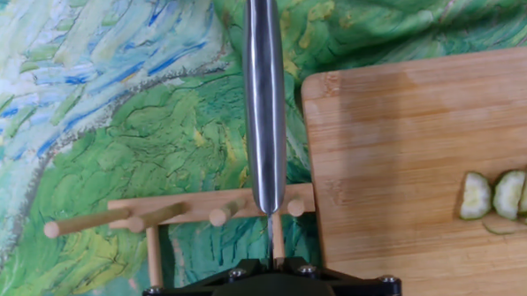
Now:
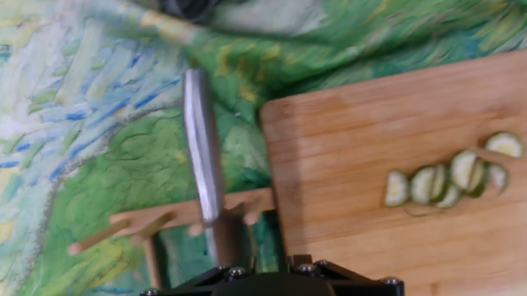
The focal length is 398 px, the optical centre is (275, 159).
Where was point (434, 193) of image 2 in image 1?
[524, 205]
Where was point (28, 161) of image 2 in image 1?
[14, 129]
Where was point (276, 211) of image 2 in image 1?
[315, 214]
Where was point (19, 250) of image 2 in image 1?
out of view
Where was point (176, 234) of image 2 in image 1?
[186, 235]
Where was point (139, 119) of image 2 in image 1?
[152, 88]
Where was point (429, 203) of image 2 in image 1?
[516, 218]
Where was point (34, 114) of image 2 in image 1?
[27, 73]
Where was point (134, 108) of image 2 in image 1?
[148, 74]
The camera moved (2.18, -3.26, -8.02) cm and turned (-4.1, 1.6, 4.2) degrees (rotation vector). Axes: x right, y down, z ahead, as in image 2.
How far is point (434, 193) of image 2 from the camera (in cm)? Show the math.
In image 1: (524, 205)
Lens distortion: small
Corrected for the turn = (524, 205) rotated by (4.1, -1.6, -4.2) degrees = (509, 158)
Disparity in x = 509 - 434 = 75 px
Pixels from centre = 509 - 275 = 234 px
Depth = (focal length × move right - pixels from centre × move ahead) / disparity = (398 × 2.18 - 234 × (-8.02)) / 75 = (867.64 - (-1876.68)) / 75 = 2744.32 / 75 = 36.6 cm
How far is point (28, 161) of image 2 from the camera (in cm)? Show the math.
In image 1: (14, 129)
Lens distortion: small
Corrected for the turn = (14, 129) rotated by (4.1, -1.6, -4.2) degrees = (-7, 120)
Disparity in y = 120 - 161 = -41 px
Pixels from centre = 120 - 159 = -39 px
Depth = (focal length × move down - pixels from centre × move ahead) / disparity = (398 × (-3.26) - (-39) × (-8.02)) / (-41) = (-1297.48 - 312.78) / (-41) = -1610.26 / (-41) = 39.3 cm
